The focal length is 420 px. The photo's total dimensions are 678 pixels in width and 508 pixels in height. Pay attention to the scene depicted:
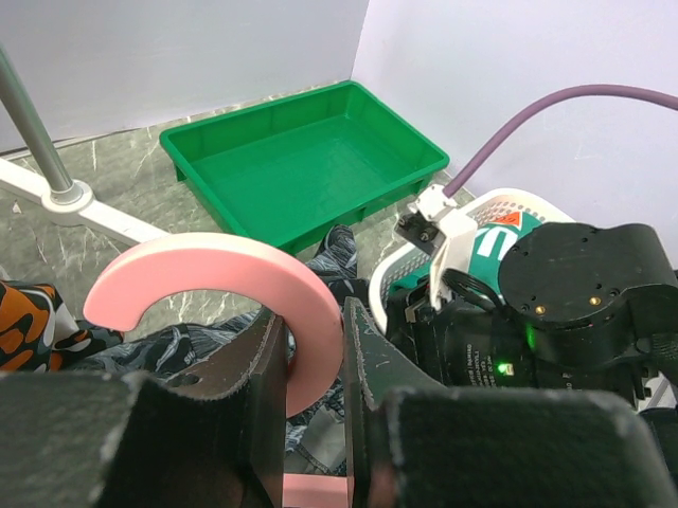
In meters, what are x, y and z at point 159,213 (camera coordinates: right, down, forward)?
(-0.241, -0.059, 0.558)

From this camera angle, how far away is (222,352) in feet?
0.301

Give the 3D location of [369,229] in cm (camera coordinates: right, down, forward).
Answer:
(4.7, -4.1, 61.8)

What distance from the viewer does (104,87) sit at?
0.596 meters

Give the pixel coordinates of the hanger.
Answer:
(212,259)

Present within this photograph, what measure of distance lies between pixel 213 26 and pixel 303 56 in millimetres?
190

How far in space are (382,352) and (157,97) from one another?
2.272 ft

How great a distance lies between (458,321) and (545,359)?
0.221ft

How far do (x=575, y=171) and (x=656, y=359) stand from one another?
19.39 inches

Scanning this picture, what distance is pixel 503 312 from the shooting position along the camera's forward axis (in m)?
0.263

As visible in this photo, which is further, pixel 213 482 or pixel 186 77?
pixel 186 77

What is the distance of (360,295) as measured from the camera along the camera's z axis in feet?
1.519

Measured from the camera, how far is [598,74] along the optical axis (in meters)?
0.544

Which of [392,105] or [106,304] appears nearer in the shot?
[106,304]

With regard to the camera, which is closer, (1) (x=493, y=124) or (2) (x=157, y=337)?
(2) (x=157, y=337)

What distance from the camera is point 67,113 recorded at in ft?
1.945

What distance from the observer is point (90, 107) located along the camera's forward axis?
60.5 centimetres

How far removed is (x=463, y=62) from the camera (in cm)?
67.7
